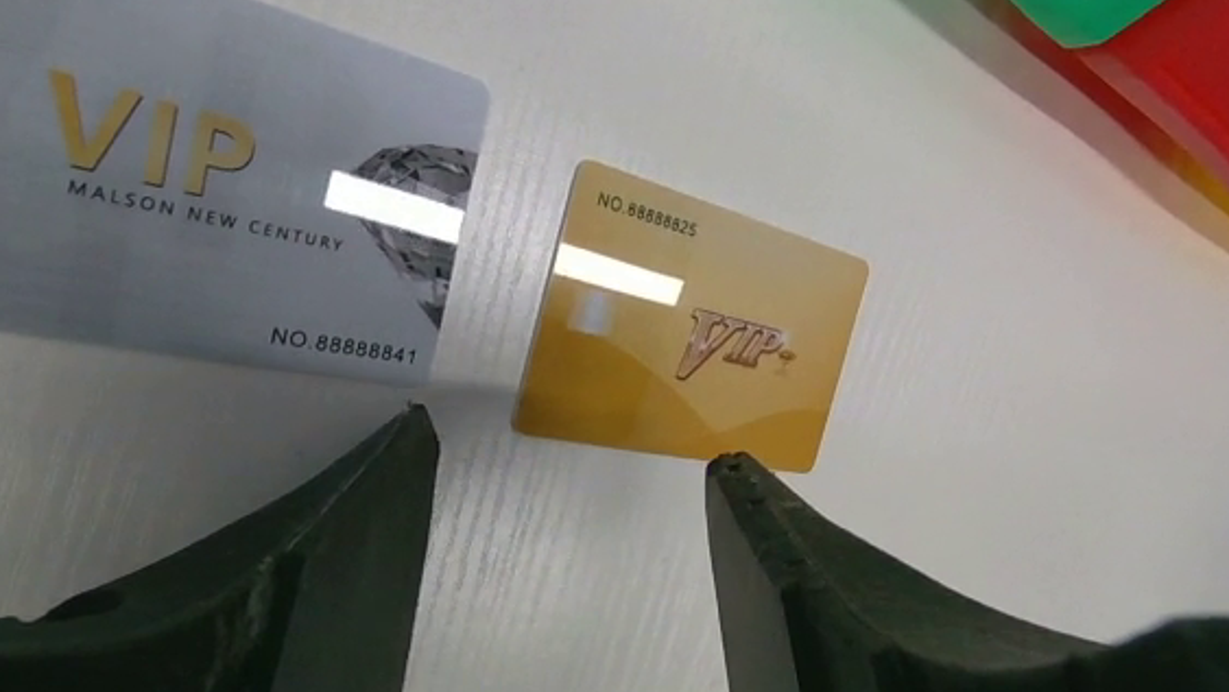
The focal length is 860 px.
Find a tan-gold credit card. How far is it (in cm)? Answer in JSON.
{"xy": [697, 326], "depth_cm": 18.3}
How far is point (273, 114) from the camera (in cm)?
12.9
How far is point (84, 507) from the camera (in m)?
0.126
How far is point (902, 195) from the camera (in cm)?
21.0
